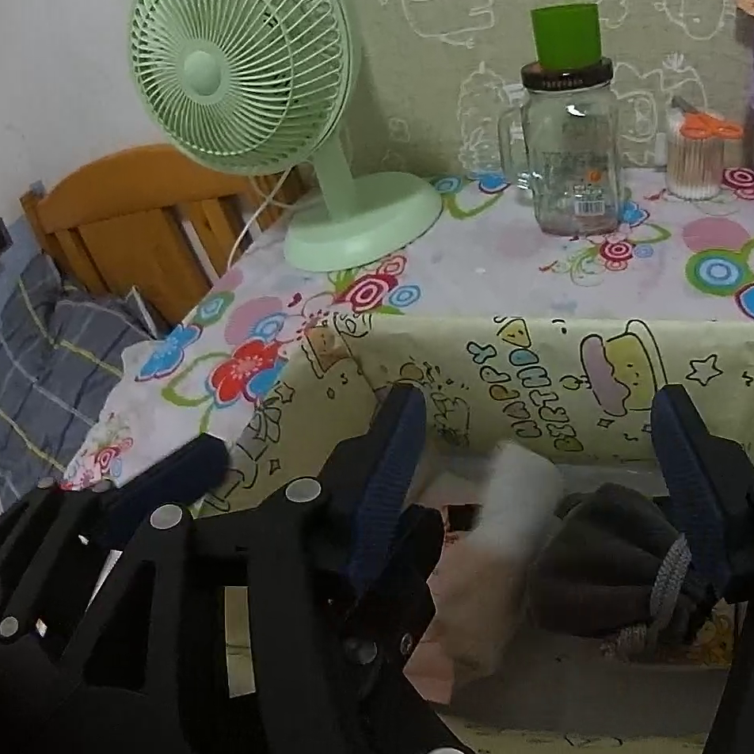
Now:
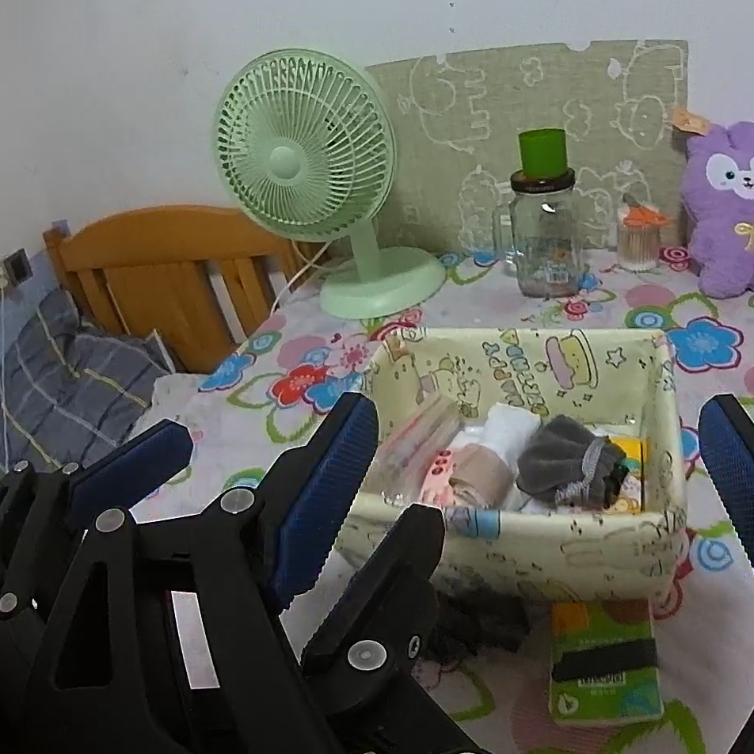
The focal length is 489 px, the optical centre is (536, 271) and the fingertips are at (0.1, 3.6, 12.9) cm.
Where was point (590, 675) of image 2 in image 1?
out of view
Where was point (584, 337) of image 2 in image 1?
[649, 336]
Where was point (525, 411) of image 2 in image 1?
[544, 460]
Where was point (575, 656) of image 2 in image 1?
out of view
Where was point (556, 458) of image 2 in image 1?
[604, 583]
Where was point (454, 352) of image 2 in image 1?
[421, 356]
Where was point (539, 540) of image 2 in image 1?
out of view
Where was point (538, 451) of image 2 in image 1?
[569, 567]
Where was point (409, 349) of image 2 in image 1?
[349, 350]
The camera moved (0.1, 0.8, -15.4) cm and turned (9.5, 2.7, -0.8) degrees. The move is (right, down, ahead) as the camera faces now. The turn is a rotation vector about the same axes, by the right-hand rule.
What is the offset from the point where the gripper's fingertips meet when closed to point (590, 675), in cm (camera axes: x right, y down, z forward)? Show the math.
Match in image 1: out of view, so can't triangulate
Depth ≈ 17.7 cm
Right of the camera ≈ 2.6 cm
Down from the camera ≈ 19.8 cm
Offset = (right, down, depth) - fingertips = (2.6, 19.8, 17.7) - (0.1, 3.6, 12.9) = (2.5, 16.2, 4.8) cm
Between the fingers? no
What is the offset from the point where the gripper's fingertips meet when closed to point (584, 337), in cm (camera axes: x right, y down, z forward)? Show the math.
Match in image 1: (649, 336)
Lens distortion: small
Without the rotation = (649, 336) rotated by (-9.5, -2.7, 0.8) degrees = (627, 422)
Parallax in y = 422 - 337 = 85 px
Pixels from centre = 422 - 271 = 151 px
Depth = (focal length * move down - pixels from centre * move ahead) / parallax = (489 * 0.8 - 151 * (-15.4)) / 85 = (391.2 - (-2325.4)) / 85 = 2716.6 / 85 = 32.0 cm
Right of the camera = (x - centre x) * depth / focal length = (584 - 536) * 32.0 / 489 = 3.1 cm
Down from the camera = (y - centre y) * depth / focal length = (337 - 271) * 32.0 / 489 = 4.3 cm
Offset = (right, down, depth) - fingertips = (3.1, 4.3, 32.0) - (0.1, 3.6, 12.9) = (3.0, 0.7, 19.1) cm
Between the fingers? no
